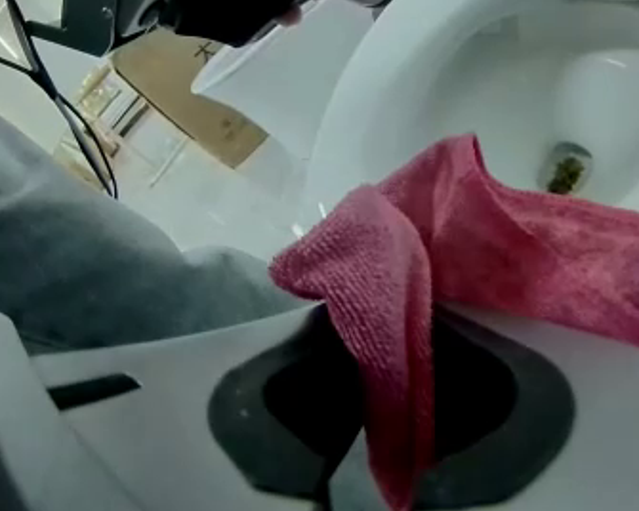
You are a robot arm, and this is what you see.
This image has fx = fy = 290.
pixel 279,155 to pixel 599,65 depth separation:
884 millimeters.
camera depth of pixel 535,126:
319 millimeters.
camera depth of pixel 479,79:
304 millimeters.
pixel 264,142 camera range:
1195 millimeters.
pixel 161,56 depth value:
831 millimeters.
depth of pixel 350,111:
209 millimeters.
